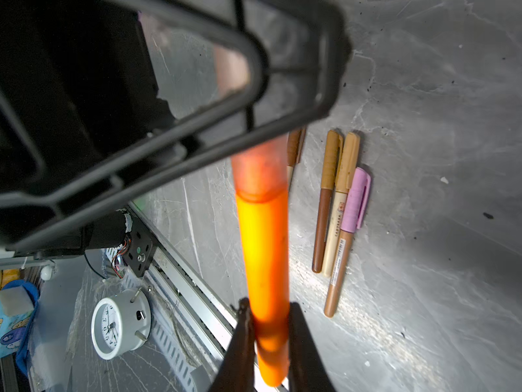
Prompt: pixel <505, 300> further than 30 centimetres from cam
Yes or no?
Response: No

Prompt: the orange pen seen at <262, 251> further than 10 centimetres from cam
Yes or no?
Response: No

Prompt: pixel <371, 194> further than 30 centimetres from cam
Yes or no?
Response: No

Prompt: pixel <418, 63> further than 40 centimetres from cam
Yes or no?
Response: No

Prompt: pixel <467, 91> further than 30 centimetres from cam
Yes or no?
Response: No

